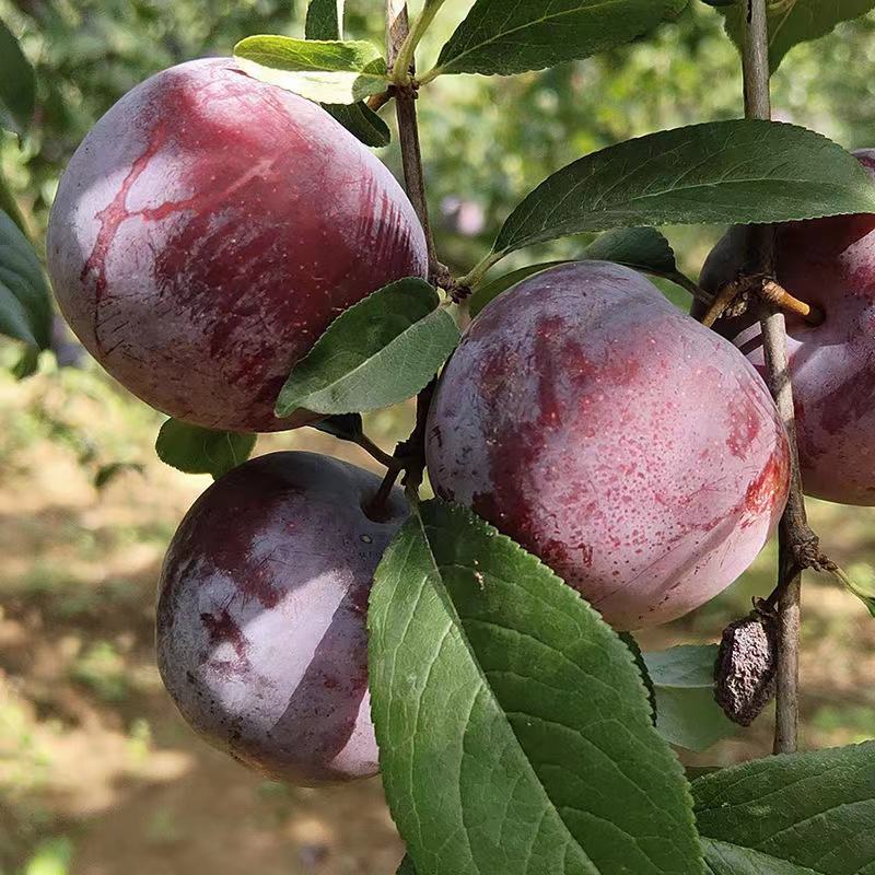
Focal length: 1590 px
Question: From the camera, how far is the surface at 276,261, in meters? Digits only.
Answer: 0.243

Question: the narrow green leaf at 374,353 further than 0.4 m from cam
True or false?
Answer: false

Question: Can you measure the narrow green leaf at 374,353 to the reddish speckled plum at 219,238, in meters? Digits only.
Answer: 0.029

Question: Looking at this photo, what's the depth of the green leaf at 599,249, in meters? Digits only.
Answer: 0.299

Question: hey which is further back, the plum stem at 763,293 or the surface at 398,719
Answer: plum stem at 763,293

